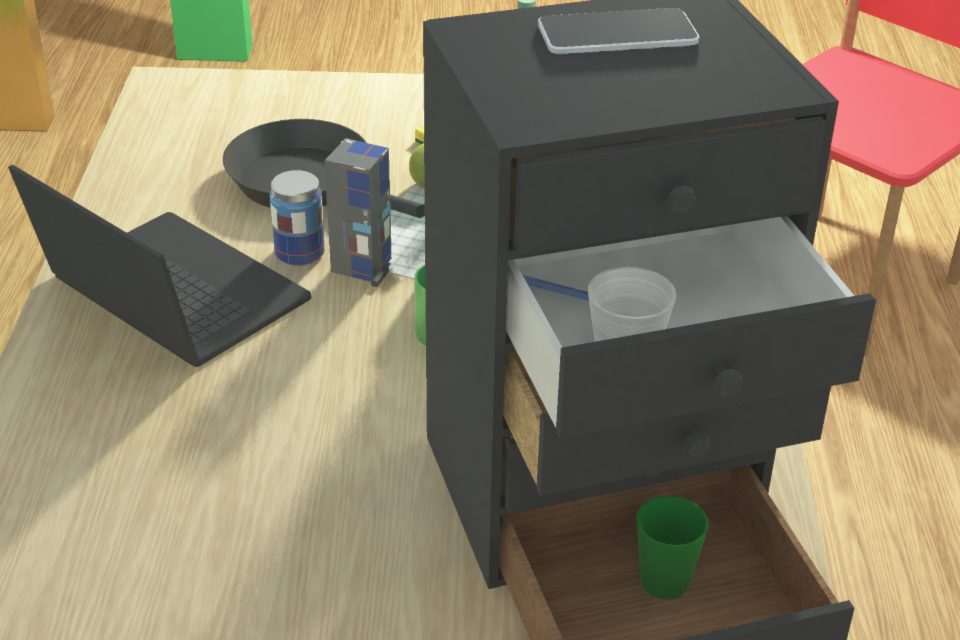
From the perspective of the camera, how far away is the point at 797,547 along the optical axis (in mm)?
1672

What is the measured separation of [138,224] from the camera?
2.343 metres

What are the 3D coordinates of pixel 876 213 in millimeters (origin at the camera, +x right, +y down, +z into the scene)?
(983, -264, 3699)

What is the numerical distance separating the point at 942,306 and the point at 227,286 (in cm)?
186.0

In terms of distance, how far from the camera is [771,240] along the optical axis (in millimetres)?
1603

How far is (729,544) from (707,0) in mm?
638

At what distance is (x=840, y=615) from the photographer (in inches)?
62.12

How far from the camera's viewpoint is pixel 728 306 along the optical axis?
5.187 feet

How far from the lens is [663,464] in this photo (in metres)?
1.541

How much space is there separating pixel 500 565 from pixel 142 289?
640mm

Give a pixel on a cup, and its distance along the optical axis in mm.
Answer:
(669,561), 1664 mm

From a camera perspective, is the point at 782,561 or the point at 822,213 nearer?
the point at 782,561

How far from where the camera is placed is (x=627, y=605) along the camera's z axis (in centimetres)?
170.7

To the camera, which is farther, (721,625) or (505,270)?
(721,625)

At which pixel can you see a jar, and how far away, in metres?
[297,217], 2.201 metres

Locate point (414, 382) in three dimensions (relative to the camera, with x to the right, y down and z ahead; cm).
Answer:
(-9.0, 8.6, 204.3)

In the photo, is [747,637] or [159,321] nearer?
[747,637]

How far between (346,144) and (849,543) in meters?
1.277

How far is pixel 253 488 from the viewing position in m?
1.872
